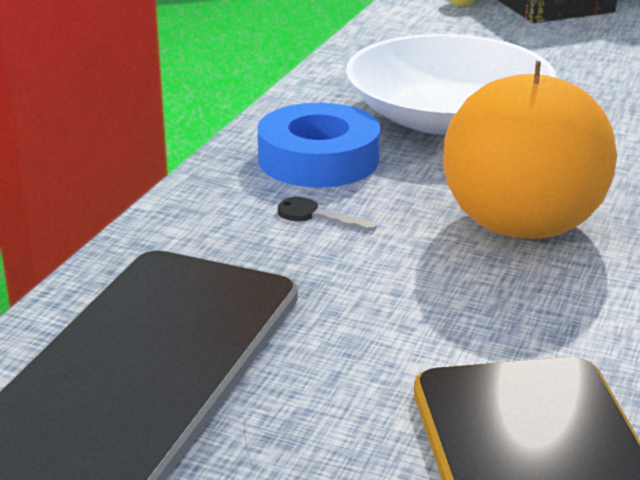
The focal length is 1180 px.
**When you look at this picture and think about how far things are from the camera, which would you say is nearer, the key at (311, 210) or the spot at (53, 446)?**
spot at (53, 446)

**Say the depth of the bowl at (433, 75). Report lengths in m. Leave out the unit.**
0.707

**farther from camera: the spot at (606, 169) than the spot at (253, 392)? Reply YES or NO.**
YES

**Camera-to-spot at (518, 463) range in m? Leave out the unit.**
0.405

